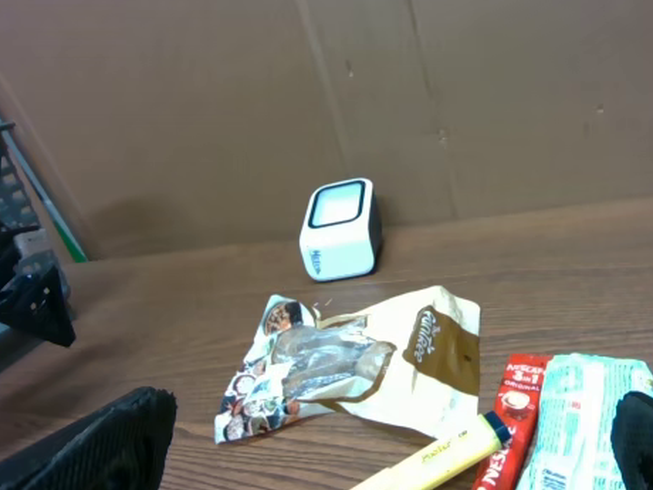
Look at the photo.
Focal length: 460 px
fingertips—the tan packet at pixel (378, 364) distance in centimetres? roughly 26 centimeters
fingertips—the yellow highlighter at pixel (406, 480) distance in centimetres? roughly 21 centimeters
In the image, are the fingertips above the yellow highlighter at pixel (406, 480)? yes
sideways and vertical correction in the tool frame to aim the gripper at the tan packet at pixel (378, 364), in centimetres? 1 centimeter left, then 16 centimeters down
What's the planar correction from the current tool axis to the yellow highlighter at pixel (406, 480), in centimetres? 1 centimeter to the right; 17 centimeters down
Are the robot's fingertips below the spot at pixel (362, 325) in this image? yes
